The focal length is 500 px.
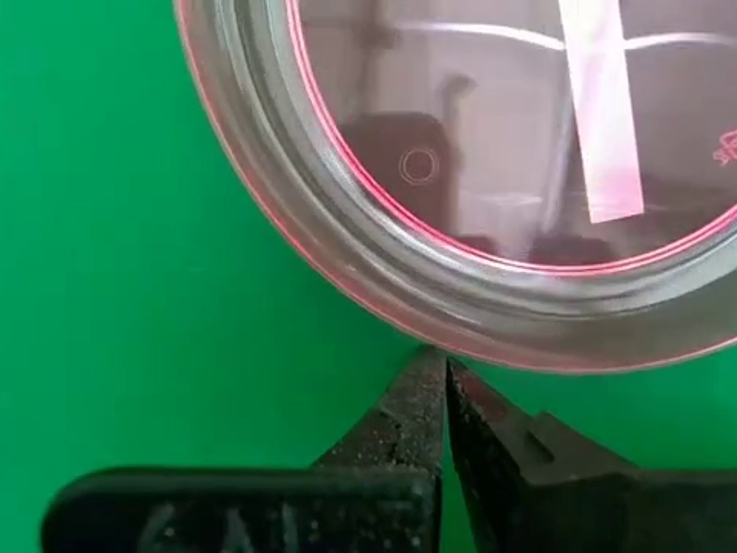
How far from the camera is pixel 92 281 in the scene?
0.353 ft

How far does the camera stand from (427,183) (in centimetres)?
11.0

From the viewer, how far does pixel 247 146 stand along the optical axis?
106 mm

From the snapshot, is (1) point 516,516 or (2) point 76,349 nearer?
(1) point 516,516

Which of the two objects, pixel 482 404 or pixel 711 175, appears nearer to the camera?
pixel 482 404

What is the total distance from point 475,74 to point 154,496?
0.332 feet

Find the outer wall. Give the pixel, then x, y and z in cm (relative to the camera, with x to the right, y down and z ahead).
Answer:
[465,341], at (2.2, 1.5, 11.1)

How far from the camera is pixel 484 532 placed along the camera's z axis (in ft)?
0.246

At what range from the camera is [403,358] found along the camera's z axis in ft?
0.365

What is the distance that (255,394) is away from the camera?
4.37 inches

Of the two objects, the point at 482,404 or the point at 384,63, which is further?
the point at 384,63

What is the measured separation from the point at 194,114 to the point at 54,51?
0.029 meters

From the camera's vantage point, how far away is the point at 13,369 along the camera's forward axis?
0.354 ft

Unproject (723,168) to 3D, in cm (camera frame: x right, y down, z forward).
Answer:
(8.1, -2.5, 11.0)

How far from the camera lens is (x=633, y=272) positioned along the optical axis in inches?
4.40

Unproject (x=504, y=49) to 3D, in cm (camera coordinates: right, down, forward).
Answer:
(3.0, -4.9, 10.7)

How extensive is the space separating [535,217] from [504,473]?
2.51 inches

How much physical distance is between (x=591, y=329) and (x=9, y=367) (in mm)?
128
